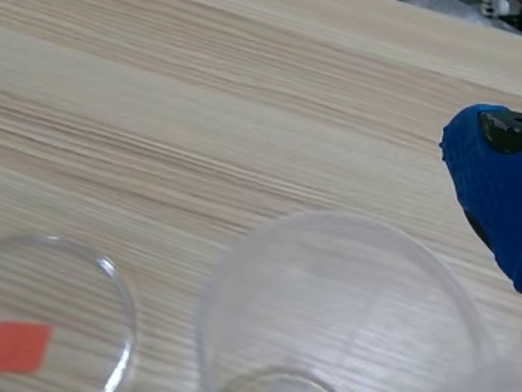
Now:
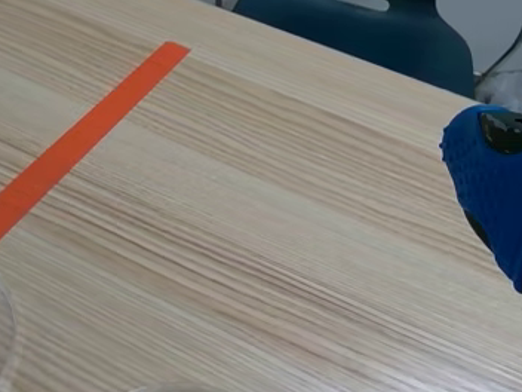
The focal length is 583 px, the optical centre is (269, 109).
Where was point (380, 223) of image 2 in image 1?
[230, 90]
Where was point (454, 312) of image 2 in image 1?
[296, 158]
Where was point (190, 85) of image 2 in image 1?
out of view
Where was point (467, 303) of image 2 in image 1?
[309, 150]
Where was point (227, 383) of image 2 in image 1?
[71, 231]
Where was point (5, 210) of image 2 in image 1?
out of view
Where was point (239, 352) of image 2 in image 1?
[84, 205]
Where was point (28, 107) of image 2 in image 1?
out of view
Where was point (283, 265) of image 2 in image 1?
[132, 131]
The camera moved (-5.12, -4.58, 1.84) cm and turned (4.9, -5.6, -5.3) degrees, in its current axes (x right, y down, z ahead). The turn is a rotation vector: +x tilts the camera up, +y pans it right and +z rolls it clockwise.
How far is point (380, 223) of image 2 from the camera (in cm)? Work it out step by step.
Same point in image 1: (230, 90)
Lens distortion: small
With the camera's turn undone = (230, 90) rotated by (-4.9, 5.6, 5.3) degrees = (287, 139)
Disparity in x = 287 - 380 = -93 px
Pixels from centre = 287 - 269 = 18 px
Depth = (focal length * move right - pixels from centre * move ahead) / disparity = (583 * (-5.12) - 18 * 1.84) / (-93) = (-2984.96 - 33.12) / (-93) = -3018.08 / (-93) = 32.5 cm
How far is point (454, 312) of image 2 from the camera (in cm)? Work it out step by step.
Same point in image 1: (296, 158)
Lens distortion: small
With the camera's turn undone = (296, 158) rotated by (-4.9, 5.6, 5.3) degrees = (347, 214)
Disparity in x = 347 - 454 = -107 px
Pixels from centre = 347 - 269 = 78 px
Depth = (focal length * move right - pixels from centre * move ahead) / disparity = (583 * (-5.12) - 78 * 1.84) / (-107) = (-2984.96 - 143.52) / (-107) = -3128.48 / (-107) = 29.2 cm
